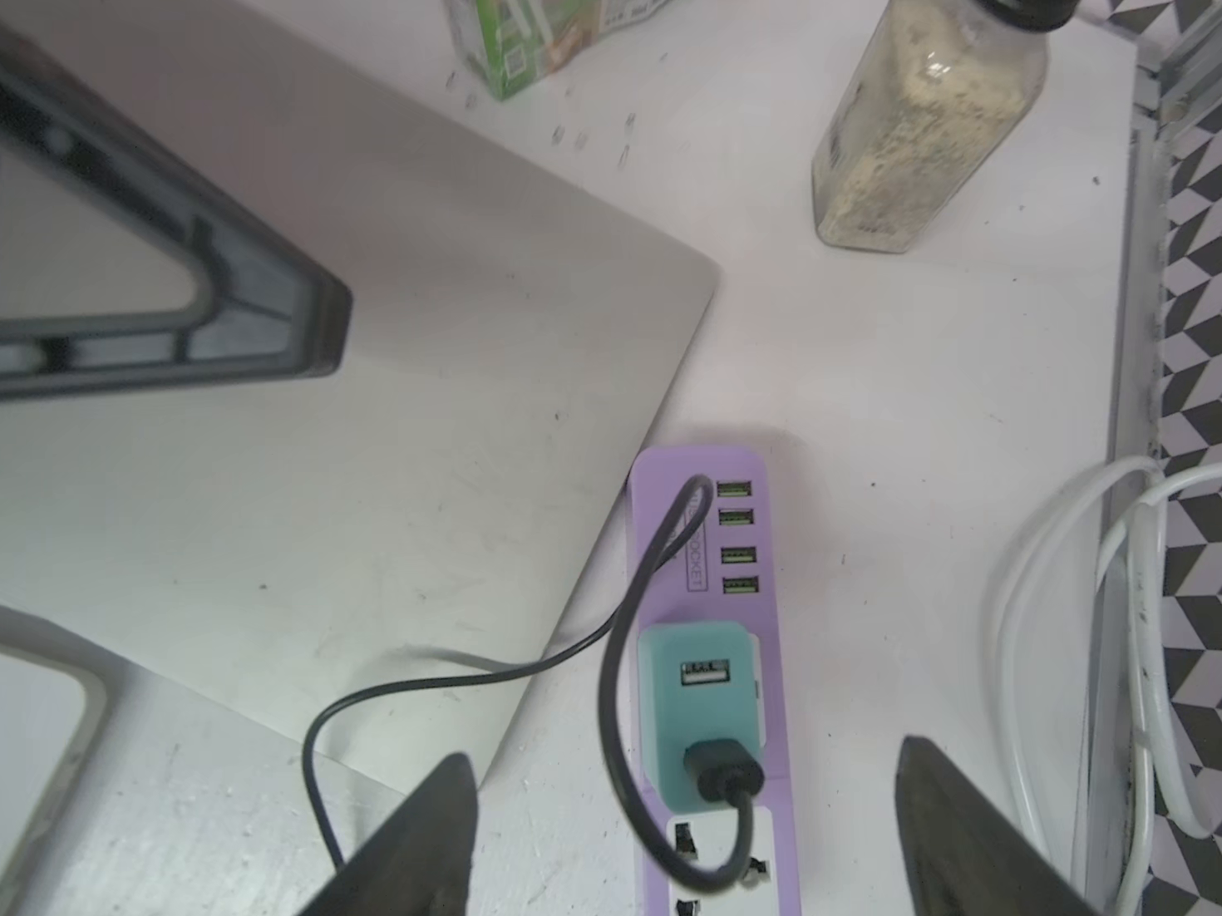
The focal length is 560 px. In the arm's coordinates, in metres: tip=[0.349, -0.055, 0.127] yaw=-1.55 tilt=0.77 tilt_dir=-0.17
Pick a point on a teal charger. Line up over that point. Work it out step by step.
Teal charger: pixel (699, 703)
Going straight down, the gripper lands at: (598, 701)
Error right in the image ~ 0.024 m
Error up in the image ~ 0.004 m
Image right, in the arm's axes = (cos(yaw), sin(yaw)) = (cos(-1.55), sin(-1.55)) = (0.021, -1.000)
Image up, in the arm's axes = (-sin(yaw), cos(yaw)) = (1.000, 0.021)
Move = error right * image right + error up * image up = 0.024 * (0.021, -1.000) + 0.004 * (1.000, 0.021) = (0.005, -0.024) m
New position = tip + move = (0.349, -0.055) + (0.005, -0.024) = (0.354, -0.079) m
Distance to move = sqrt(0.005**2 + (-0.024)**2) = 0.025 m
Lined up to begin with (within 0.02 m)? 0.025 >= 0.02, so no
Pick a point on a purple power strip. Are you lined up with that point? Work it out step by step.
Purple power strip: pixel (658, 606)
Going straight down, the gripper lands at: (598, 701)
Error right in the image ~ 0.017 m
Error up in the image ~ 0.031 m
Image right, in the arm's axes = (cos(yaw), sin(yaw)) = (cos(-1.55), sin(-1.55)) = (0.021, -1.000)
Image up, in the arm's axes = (-sin(yaw), cos(yaw)) = (1.000, 0.021)
Move = error right * image right + error up * image up = 0.017 * (0.021, -1.000) + 0.031 * (1.000, 0.021) = (0.031, -0.016) m
New position = tip + move = (0.349, -0.055) + (0.031, -0.016) = (0.380, -0.071) m
Distance to move = sqrt(0.031**2 + (-0.016)**2) = 0.035 m
Lined up (within 0.02 m)? 0.035 >= 0.02, so no
